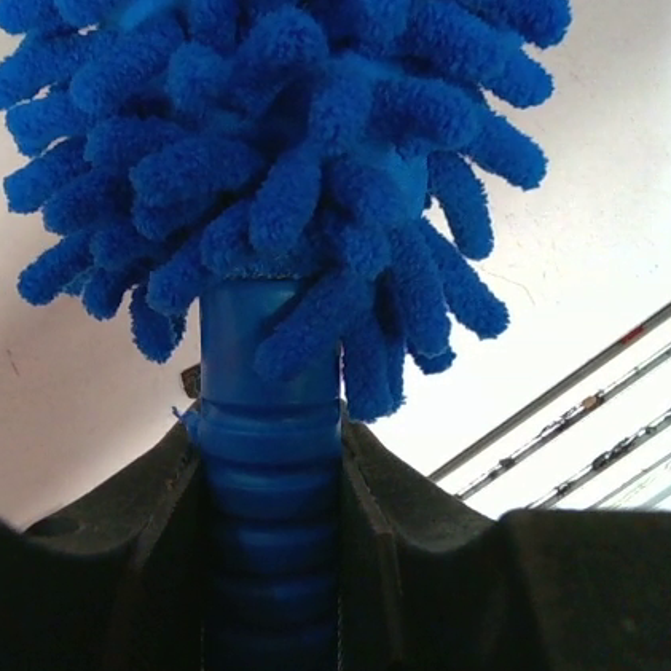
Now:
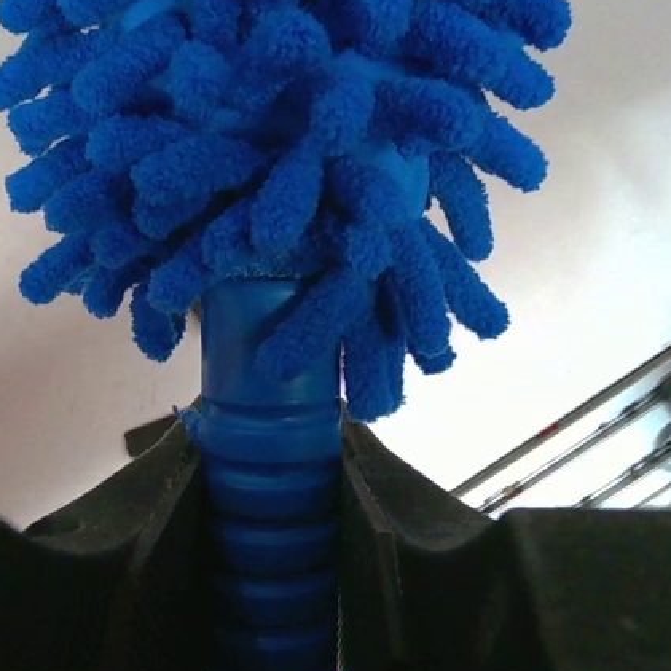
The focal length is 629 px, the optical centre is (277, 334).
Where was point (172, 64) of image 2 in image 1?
moved
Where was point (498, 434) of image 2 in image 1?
[575, 343]
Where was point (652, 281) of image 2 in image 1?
out of view
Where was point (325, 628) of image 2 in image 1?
on the gripper
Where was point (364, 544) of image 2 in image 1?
on the gripper
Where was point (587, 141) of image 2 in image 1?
out of view
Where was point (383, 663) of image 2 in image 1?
on the gripper
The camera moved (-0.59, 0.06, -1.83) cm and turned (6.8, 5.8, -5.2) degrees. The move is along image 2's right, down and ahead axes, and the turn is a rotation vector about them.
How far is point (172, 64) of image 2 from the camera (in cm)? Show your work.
Same point in image 1: it moved, so can't triangulate
Depth ≈ 9.1 cm
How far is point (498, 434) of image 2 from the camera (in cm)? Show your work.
Same point in image 1: (575, 343)
Lens distortion: small
Without the rotation = (575, 343) rotated by (-6.8, -5.8, 5.2) degrees = (498, 440)
Parallax in y = 440 − 434 = 6 px, too small to triangulate
Depth ≈ 38.5 cm
